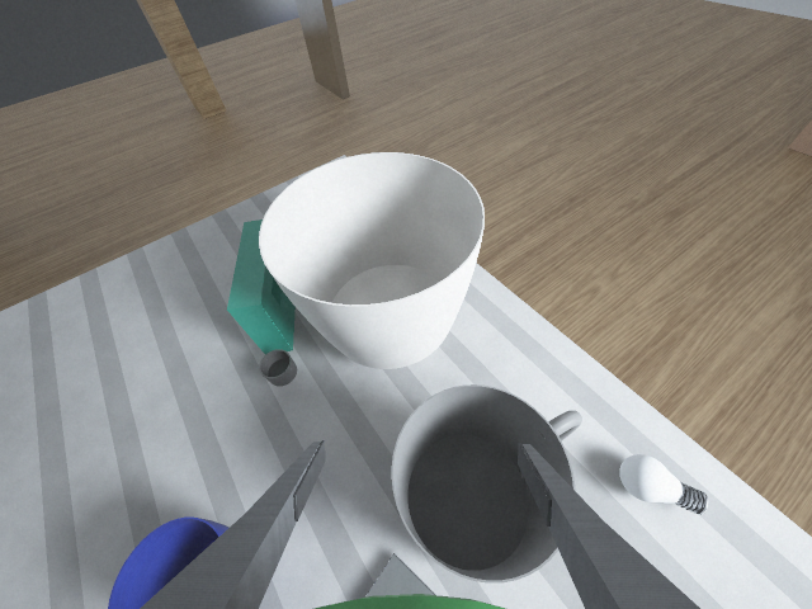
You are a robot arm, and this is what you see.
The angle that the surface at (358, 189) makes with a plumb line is 6 degrees.
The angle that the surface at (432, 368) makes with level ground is 0 degrees.
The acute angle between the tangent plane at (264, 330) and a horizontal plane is 90 degrees.
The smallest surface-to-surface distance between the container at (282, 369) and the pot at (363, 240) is 4 centimetres.
